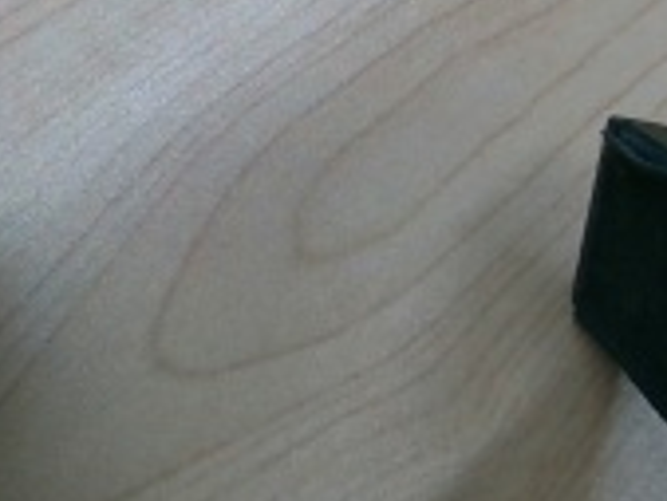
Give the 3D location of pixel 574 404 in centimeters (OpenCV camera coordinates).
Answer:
(2.7, 1.7, 10.4)

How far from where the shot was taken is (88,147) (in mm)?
106

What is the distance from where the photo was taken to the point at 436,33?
0.120m

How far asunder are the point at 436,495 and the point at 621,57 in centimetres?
6.5

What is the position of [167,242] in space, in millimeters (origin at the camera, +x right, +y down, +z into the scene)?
(-20, -1, 103)

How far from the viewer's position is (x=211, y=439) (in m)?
0.096

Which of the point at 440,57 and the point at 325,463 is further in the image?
the point at 440,57

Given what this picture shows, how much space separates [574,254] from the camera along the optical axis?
111mm

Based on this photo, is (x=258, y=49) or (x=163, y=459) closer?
(x=163, y=459)

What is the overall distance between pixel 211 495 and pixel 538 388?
0.039m

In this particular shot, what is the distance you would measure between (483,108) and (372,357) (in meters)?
0.037

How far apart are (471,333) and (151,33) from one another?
0.186 feet

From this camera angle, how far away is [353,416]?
99mm

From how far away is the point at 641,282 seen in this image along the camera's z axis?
0.086 meters

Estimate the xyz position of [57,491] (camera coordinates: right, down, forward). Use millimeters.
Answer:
(-30, 26, 91)

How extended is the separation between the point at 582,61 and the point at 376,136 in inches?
1.23

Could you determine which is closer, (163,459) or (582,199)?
(163,459)

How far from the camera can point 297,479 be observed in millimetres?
96

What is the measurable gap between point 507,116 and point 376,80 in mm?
17

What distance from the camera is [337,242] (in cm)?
10.6

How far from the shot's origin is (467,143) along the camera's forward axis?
0.114m
